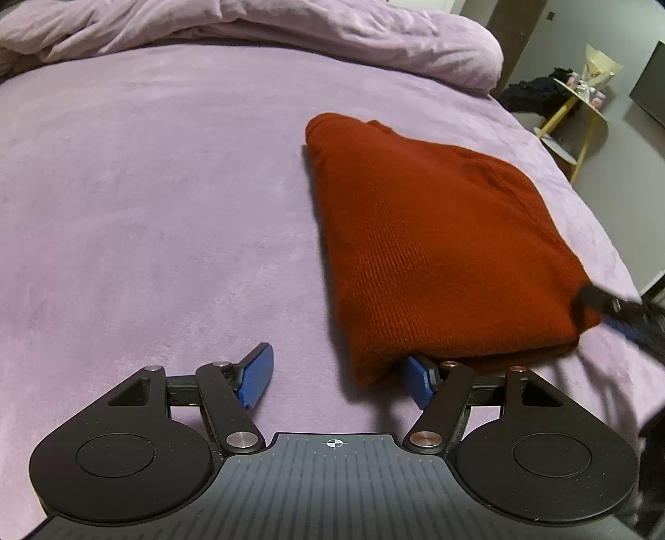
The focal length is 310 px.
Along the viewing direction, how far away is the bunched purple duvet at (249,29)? 0.526 m
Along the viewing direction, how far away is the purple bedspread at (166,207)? 0.210 m
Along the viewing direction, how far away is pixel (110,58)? 0.425 m
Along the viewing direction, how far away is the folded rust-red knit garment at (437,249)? 0.157 m
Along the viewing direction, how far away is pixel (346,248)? 0.166 m
